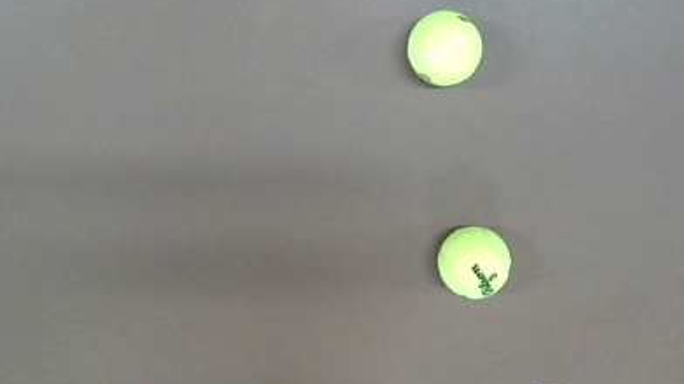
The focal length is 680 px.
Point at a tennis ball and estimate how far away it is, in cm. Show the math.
Position in the image: (444, 41)
Edges: (418, 75), (471, 21)
Span in the image = √((471 − 418)² + (75 − 21)²) = 76 px
Real span ≈ 6.5 cm
Distance from the camera = focal length × real span / span in the image = 680 × 6.5 / 76 = 58.2 cm
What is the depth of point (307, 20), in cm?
64.4
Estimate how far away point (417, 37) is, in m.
0.598
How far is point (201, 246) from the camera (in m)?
0.683
